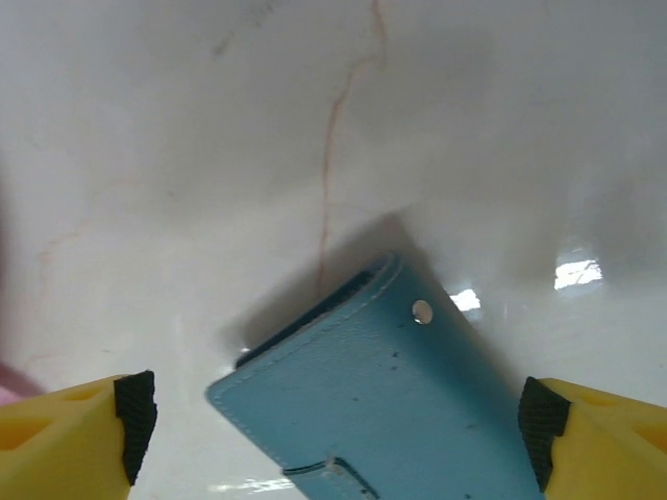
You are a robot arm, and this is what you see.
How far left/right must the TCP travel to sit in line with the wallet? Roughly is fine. right 1 cm
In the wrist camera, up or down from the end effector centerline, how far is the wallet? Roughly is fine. down 2 cm
